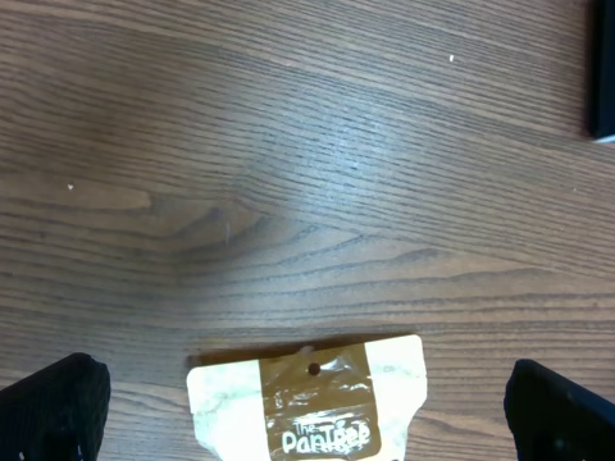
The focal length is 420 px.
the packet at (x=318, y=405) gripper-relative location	11 mm right, 144 mm down, 119 mm forward
